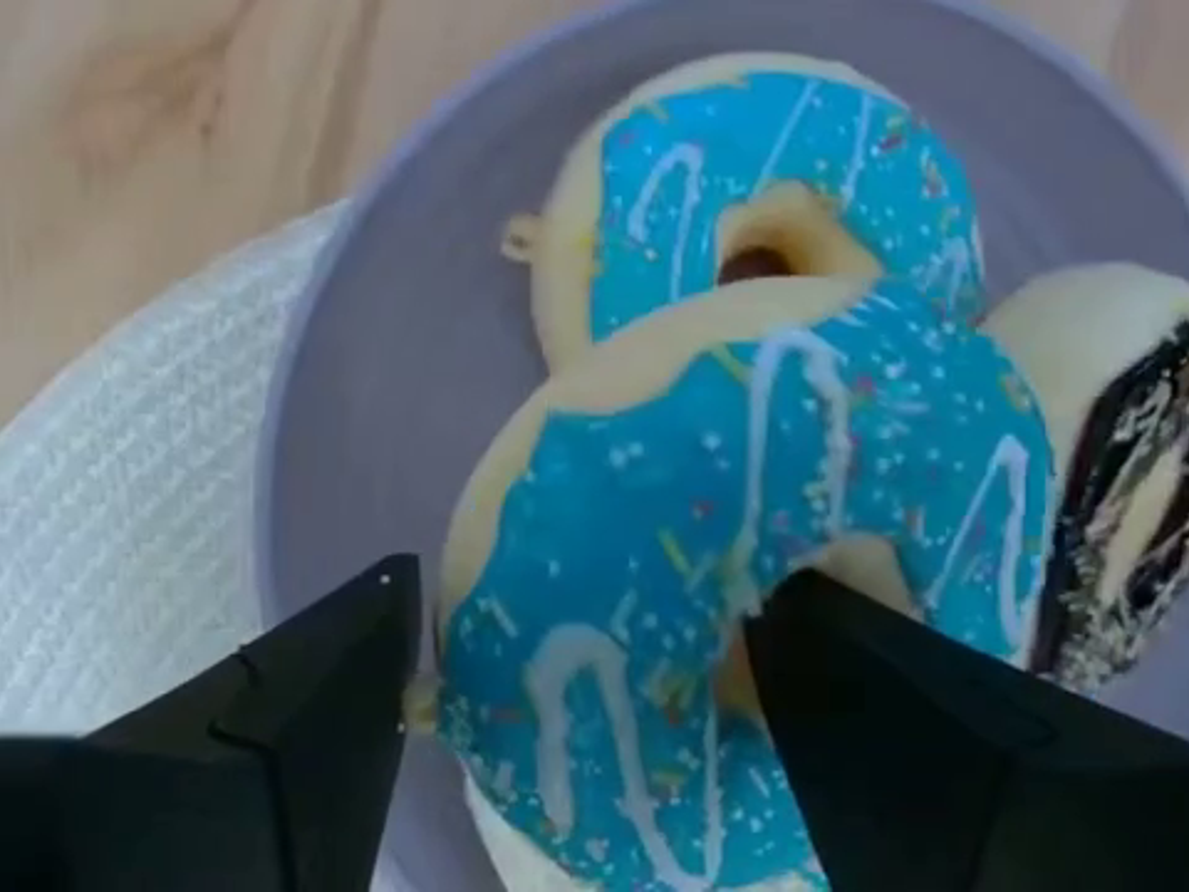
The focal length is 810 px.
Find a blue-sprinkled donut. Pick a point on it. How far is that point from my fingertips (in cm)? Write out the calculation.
Where the fingertips would meet: at (590, 595), depth ≈ 11.0 cm
Blue-sprinkled donut: at (727, 444), depth ≈ 8.8 cm
Ahead = object depth - fingertip depth = 8.8 - 11.0 = -2.2 cm
Right of the fingertips ≈ 1.3 cm
Down from the fingertips ≈ -2.0 cm
Distance = √(ahead² + right² + down²) = √((-2.2)² + 1.3² + (-2.0)²) = 3.2 cm
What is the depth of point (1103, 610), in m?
0.136
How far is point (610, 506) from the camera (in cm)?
9.0
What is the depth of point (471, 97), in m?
0.134
